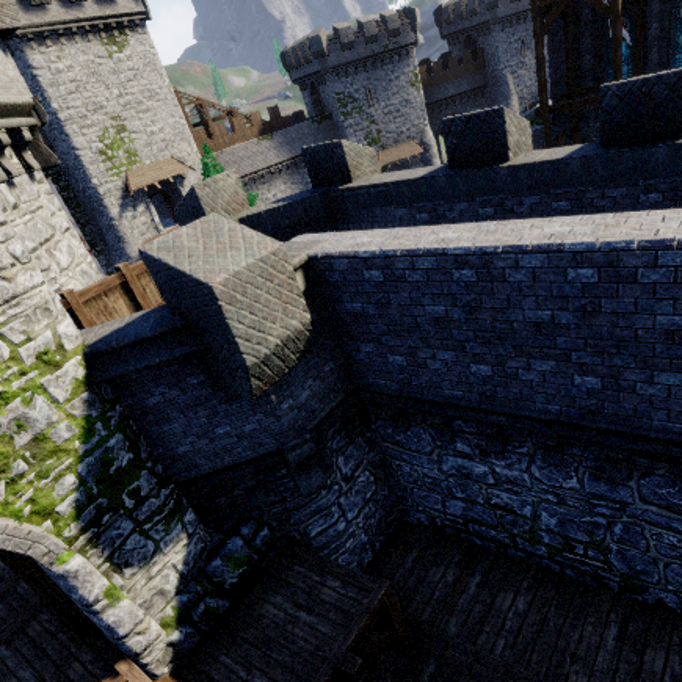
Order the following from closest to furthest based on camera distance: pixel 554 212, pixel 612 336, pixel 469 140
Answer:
pixel 612 336, pixel 554 212, pixel 469 140

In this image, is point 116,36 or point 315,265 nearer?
point 315,265

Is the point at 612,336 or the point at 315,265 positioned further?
the point at 315,265

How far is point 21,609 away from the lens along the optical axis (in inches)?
404

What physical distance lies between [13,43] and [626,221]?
41666 mm

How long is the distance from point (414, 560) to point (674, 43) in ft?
87.3

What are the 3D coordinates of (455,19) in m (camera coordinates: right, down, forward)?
(13.52, -36.83, 60.00)

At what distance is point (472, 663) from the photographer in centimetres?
832

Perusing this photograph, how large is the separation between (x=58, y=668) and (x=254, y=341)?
6311 millimetres

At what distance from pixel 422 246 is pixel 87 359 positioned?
4.84 m

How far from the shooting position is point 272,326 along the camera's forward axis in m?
7.07

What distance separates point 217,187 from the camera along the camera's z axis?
1254 cm

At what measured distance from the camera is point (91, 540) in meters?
7.22

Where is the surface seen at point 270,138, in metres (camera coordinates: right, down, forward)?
(-6.49, -19.23, 50.74)

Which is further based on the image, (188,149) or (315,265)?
(188,149)

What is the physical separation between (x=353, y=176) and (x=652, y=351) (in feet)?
28.5

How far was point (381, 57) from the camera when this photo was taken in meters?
51.8

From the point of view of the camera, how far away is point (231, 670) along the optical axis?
7.61m

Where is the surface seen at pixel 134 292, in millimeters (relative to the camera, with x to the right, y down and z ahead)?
(-4158, -943, 10758)

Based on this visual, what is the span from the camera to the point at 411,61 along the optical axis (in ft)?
175

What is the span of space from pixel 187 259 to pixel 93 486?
3.46 meters

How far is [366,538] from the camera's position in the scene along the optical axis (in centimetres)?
1083

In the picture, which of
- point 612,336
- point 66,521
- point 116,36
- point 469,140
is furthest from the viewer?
point 116,36
